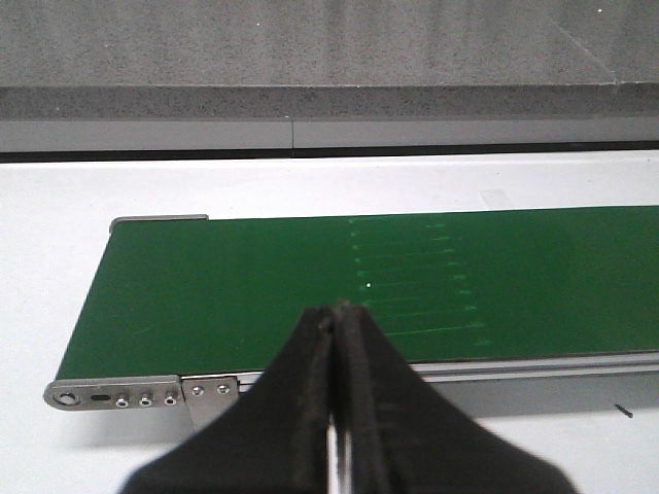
whats closer to the camera the surface at (311, 141) or the surface at (203, 287)
Answer:
surface at (203, 287)
distance camera the surface at (391, 238)
I need it in m. Digits only.
Answer:
0.415
Along the viewing direction, how far away is the surface at (66, 183)? I need it in m. Digits only.
Answer:
0.572
